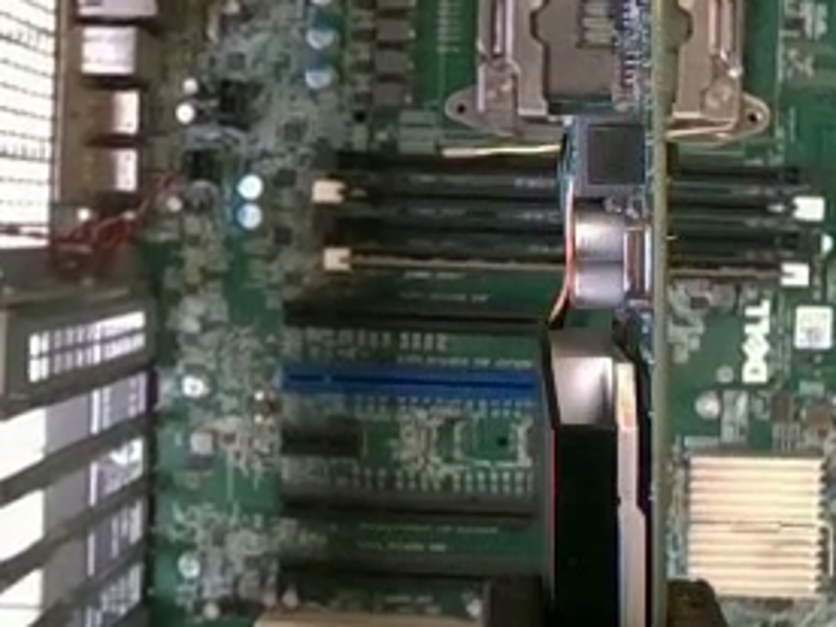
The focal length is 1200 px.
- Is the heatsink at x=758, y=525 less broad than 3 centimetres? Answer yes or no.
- No
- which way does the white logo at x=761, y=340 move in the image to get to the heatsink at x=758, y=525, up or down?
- Down
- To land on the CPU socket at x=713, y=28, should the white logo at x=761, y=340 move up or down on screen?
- Up
